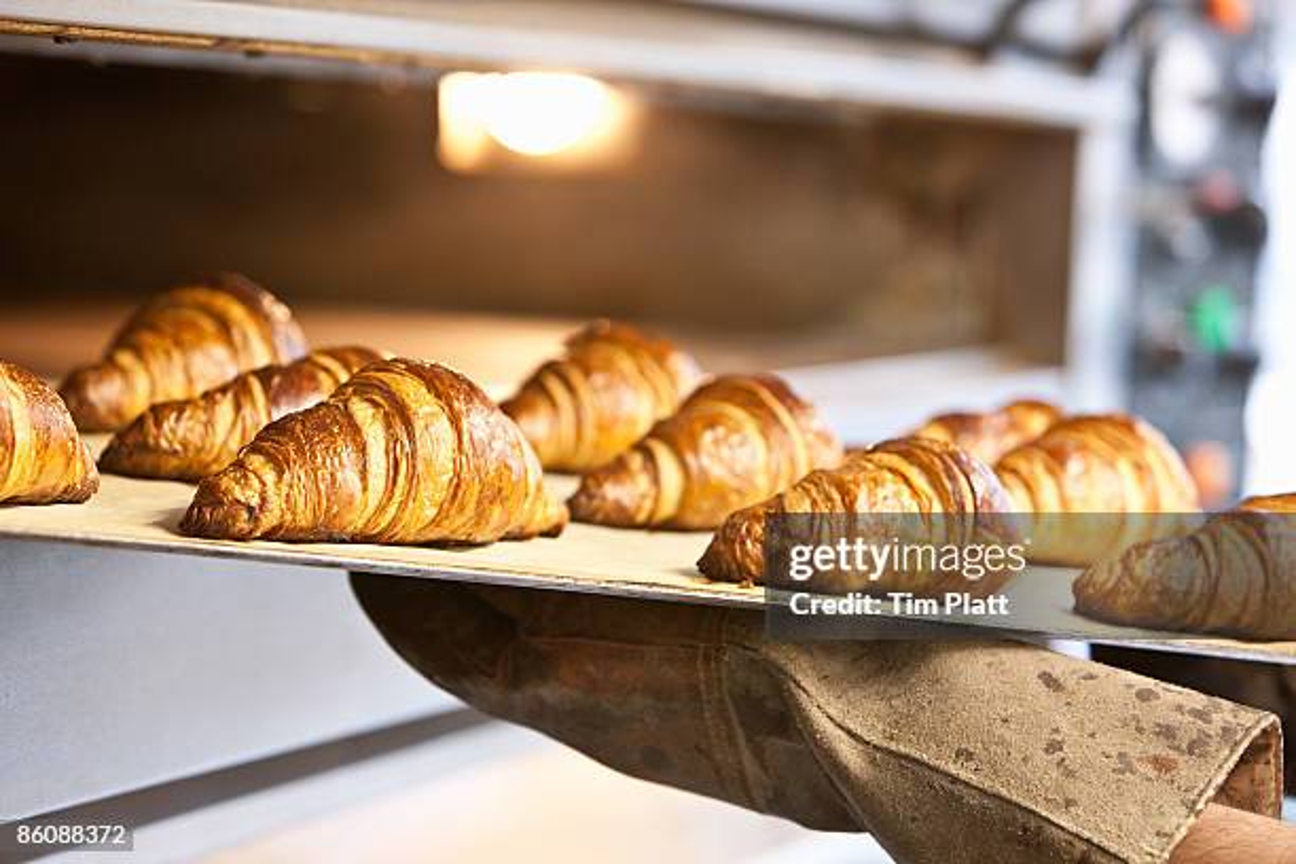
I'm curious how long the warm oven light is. 0.4 feet
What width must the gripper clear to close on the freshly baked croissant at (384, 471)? 0.2 feet
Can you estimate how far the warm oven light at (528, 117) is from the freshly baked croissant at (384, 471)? 2.9 feet
